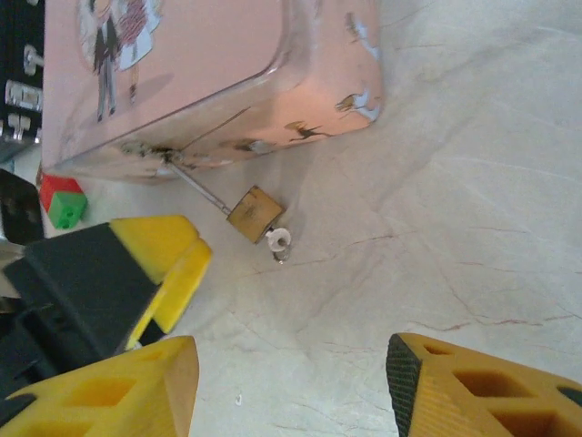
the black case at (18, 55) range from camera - 44.5 centimetres
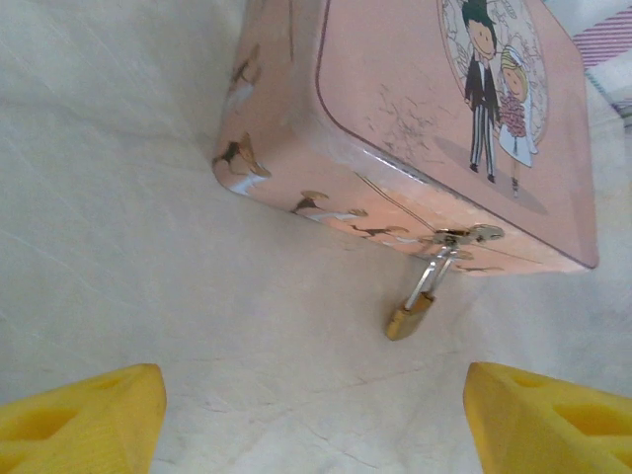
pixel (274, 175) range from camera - 16.9 centimetres
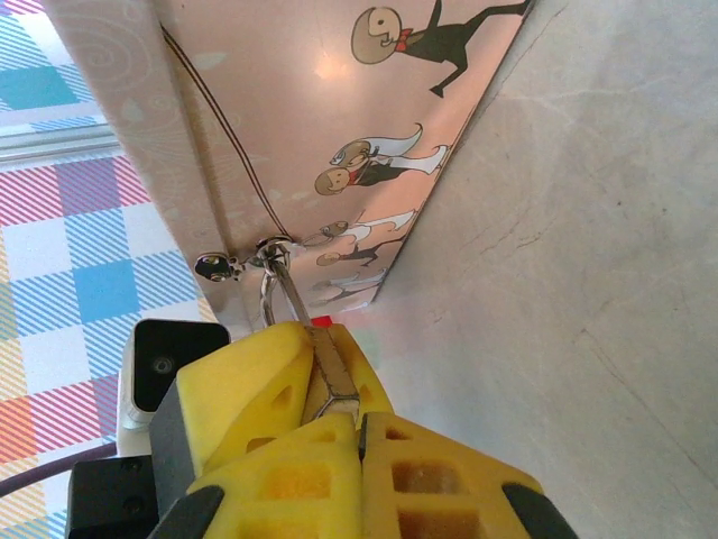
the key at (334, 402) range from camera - 10.0 centimetres
